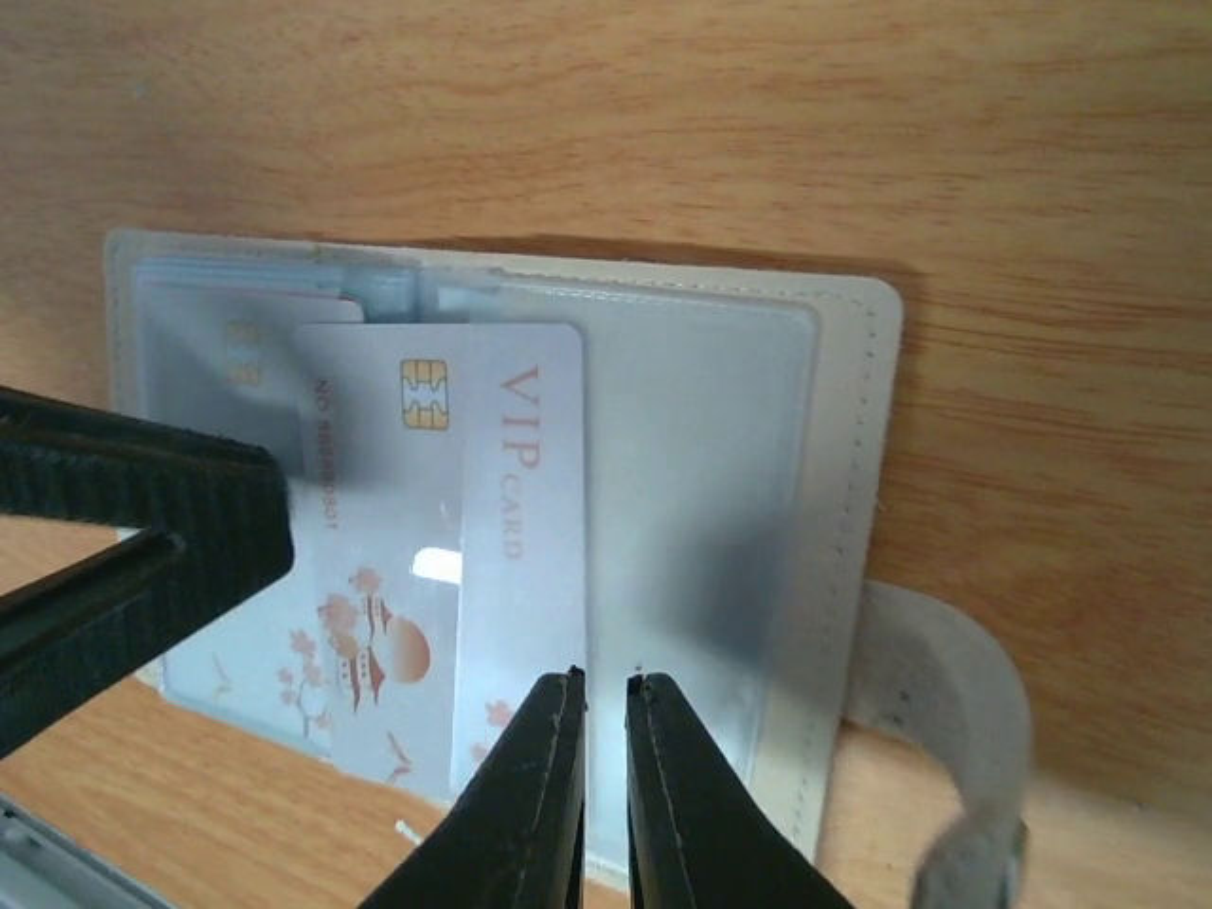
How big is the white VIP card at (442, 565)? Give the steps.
Real span ≈ 8.5 cm
Opposite edges: (438, 326), (447, 797)
Apparent span = sqrt((447 - 438)^2 + (797 - 326)^2) = 471 px
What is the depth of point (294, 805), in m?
0.167
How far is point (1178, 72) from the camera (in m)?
0.081
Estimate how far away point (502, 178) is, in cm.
11.8
